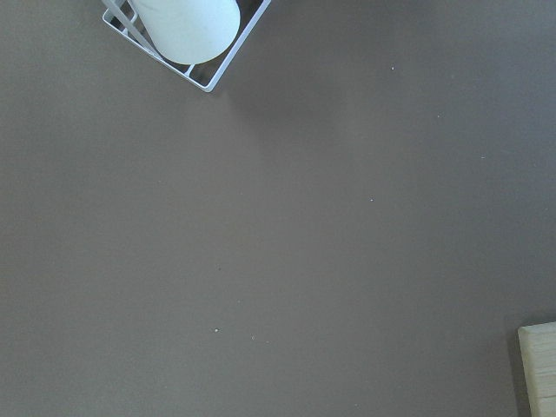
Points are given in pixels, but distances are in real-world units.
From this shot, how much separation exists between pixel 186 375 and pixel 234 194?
0.634 ft

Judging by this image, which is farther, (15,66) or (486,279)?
(15,66)

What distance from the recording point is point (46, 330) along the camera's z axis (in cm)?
42.3

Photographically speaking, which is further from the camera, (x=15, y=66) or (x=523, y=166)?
(x=15, y=66)

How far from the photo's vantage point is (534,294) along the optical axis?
1.309ft

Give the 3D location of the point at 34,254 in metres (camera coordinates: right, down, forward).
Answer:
(-0.257, 0.046, 0.424)

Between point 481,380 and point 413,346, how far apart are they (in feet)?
0.248

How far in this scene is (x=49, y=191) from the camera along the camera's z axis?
0.425 metres

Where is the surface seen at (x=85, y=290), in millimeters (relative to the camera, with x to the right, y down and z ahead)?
(-201, 83, 422)

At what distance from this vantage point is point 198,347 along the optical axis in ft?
1.362

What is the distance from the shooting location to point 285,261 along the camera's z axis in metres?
0.412

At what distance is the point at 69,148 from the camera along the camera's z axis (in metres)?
0.424

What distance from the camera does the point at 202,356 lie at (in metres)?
0.415

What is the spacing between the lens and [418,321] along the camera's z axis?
1.327 ft

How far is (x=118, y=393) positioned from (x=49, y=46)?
14.67 inches

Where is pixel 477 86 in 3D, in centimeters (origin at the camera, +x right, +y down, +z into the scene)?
(19.9, -12.5, 40.4)

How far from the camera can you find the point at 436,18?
16.01 inches

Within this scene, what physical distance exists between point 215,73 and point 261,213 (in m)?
0.148

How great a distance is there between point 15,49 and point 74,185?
16.0 centimetres

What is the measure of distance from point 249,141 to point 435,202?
0.649 ft
